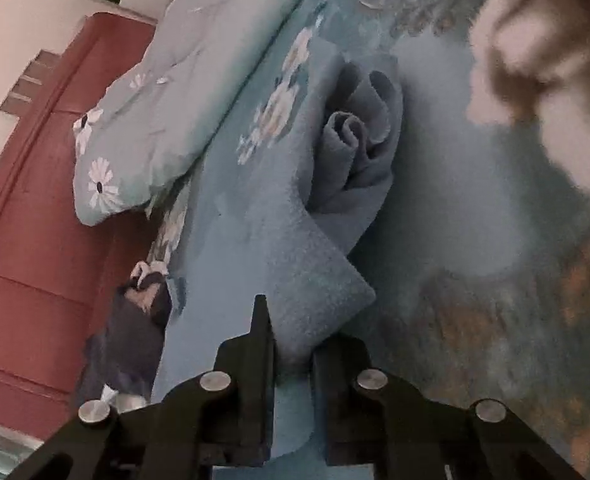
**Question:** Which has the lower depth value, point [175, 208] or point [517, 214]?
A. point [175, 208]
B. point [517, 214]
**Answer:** B. point [517, 214]

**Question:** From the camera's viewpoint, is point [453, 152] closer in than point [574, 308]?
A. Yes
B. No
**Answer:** B. No

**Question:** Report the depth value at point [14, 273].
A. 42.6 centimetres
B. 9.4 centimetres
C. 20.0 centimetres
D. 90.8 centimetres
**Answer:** D. 90.8 centimetres

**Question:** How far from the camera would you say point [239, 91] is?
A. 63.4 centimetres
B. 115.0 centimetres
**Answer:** A. 63.4 centimetres

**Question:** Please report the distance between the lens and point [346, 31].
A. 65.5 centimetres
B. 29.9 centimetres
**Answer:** B. 29.9 centimetres

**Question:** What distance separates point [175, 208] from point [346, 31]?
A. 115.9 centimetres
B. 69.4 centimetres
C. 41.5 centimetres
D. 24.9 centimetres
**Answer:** B. 69.4 centimetres

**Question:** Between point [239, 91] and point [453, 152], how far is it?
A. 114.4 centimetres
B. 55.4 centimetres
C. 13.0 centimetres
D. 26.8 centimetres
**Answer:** B. 55.4 centimetres

